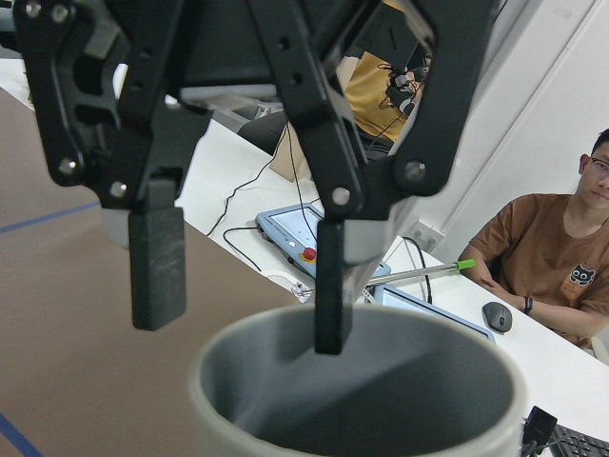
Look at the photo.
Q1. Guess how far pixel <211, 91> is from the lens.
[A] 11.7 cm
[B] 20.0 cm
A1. [A] 11.7 cm

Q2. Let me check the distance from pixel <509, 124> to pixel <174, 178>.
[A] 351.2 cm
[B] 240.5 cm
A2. [B] 240.5 cm

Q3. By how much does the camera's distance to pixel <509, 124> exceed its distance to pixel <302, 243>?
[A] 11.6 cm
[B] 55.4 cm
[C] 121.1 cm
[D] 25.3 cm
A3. [C] 121.1 cm

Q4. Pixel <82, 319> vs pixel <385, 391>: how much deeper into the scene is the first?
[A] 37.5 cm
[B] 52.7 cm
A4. [A] 37.5 cm

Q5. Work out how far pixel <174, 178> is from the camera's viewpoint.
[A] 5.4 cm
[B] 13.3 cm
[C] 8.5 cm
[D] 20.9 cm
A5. [B] 13.3 cm

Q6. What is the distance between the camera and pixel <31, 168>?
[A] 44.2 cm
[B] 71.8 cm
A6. [B] 71.8 cm

